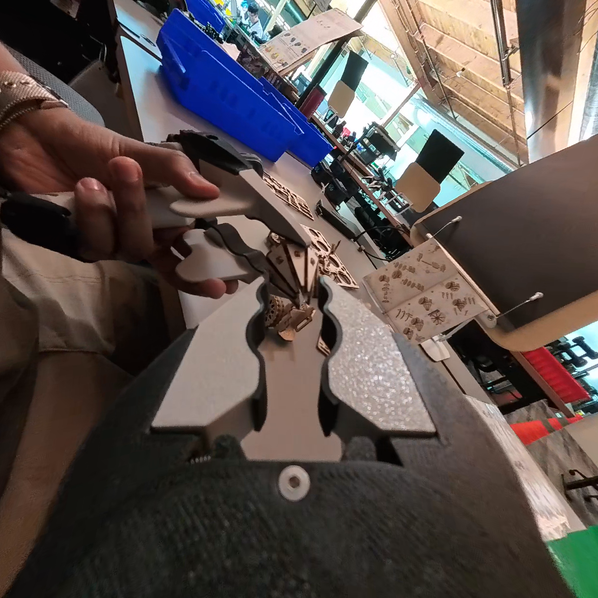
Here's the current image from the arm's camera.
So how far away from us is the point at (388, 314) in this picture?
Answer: 54.9 centimetres
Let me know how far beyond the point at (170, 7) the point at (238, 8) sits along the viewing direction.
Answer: 348.6 centimetres
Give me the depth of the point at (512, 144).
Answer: 492.7 centimetres
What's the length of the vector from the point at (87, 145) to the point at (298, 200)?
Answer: 51.4 centimetres
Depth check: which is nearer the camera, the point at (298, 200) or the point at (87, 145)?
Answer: the point at (87, 145)
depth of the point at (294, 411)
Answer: 23.8 centimetres
